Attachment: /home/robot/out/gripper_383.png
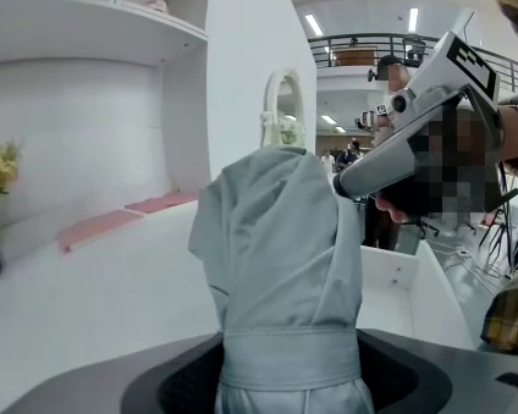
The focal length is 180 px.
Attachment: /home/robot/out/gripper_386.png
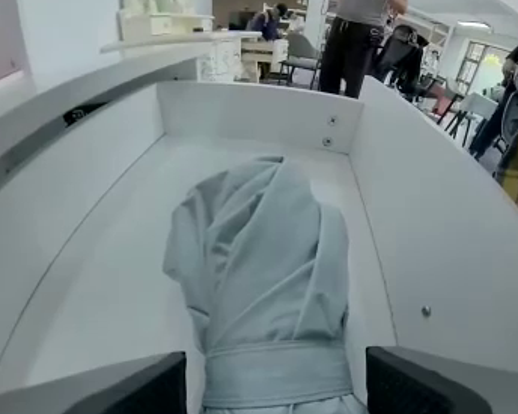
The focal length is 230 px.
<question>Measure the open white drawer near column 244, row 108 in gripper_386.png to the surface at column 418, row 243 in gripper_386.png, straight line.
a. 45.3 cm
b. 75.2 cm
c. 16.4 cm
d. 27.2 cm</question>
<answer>d.</answer>
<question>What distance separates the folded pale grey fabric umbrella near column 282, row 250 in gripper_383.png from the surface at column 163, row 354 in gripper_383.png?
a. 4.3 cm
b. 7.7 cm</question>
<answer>b.</answer>
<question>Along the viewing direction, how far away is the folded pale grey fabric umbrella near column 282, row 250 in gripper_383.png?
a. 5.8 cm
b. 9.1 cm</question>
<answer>b.</answer>
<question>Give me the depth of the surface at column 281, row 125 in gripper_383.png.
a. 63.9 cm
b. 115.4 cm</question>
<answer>b.</answer>
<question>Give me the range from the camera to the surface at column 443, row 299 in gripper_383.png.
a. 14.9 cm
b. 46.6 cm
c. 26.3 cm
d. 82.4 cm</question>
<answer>a.</answer>
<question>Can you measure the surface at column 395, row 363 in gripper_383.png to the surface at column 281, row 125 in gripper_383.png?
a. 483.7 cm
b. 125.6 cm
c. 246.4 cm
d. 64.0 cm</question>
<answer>b.</answer>
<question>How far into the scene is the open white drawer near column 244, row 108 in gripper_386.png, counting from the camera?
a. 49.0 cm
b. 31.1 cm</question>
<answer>b.</answer>
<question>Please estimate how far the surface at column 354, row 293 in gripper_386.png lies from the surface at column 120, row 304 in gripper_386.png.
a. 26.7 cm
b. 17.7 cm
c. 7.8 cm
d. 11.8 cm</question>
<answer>b.</answer>
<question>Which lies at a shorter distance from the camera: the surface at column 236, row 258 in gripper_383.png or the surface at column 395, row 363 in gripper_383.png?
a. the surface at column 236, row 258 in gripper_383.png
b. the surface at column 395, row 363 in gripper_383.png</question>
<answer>b.</answer>
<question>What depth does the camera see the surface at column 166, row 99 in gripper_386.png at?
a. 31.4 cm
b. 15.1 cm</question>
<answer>a.</answer>
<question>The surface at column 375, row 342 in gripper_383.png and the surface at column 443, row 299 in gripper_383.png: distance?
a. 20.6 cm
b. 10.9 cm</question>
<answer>a.</answer>
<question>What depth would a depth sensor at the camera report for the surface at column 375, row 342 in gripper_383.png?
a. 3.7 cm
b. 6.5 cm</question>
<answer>b.</answer>
